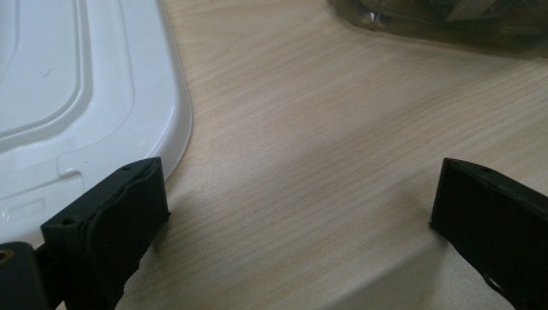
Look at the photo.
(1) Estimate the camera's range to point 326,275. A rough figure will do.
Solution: I'd say 9 cm.
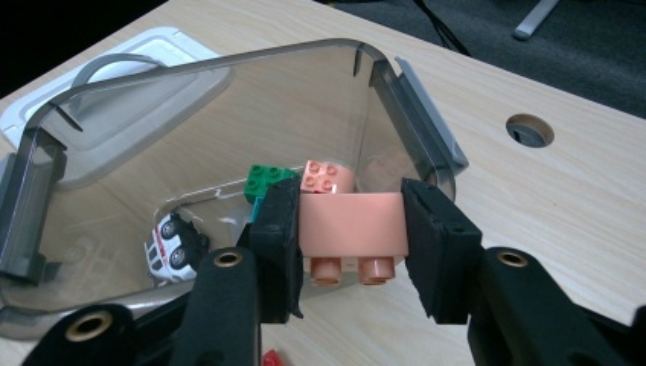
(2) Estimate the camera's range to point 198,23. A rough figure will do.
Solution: I'd say 48 cm.
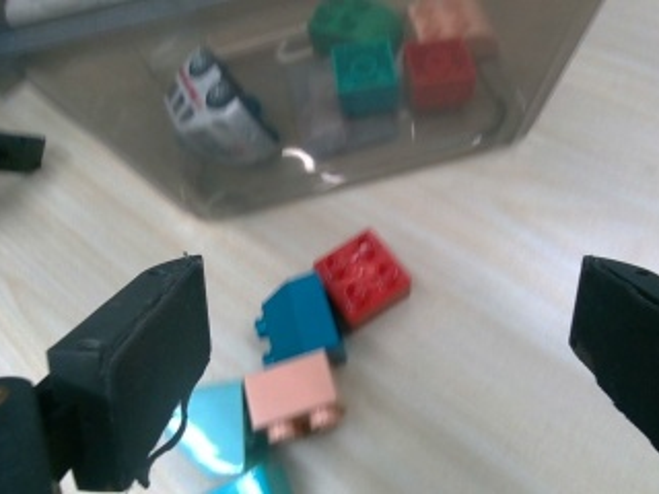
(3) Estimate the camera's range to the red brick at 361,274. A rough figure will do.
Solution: I'd say 19 cm.
